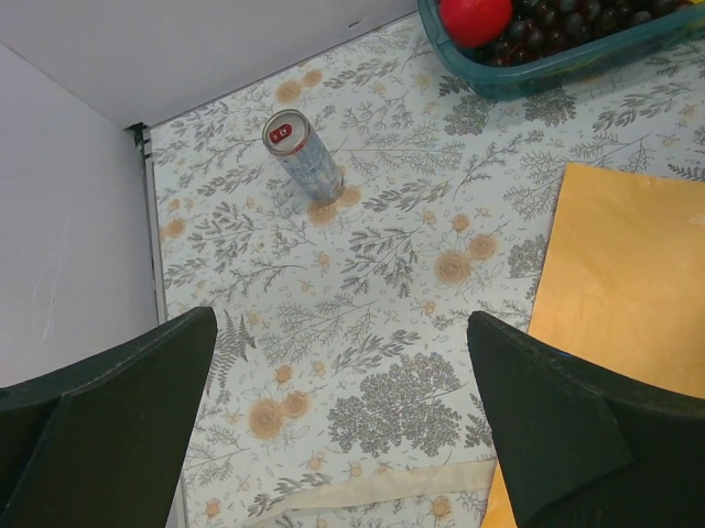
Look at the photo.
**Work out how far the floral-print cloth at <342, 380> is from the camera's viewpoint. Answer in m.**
About 0.495 m.

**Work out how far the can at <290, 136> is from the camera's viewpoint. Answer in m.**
About 0.442 m.

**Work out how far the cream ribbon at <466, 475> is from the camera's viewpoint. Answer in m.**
About 0.432 m.

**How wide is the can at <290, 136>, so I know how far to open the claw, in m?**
Around 0.049 m, I'd say.

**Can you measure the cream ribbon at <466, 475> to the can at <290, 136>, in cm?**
Roughly 38.7 cm in a straight line.

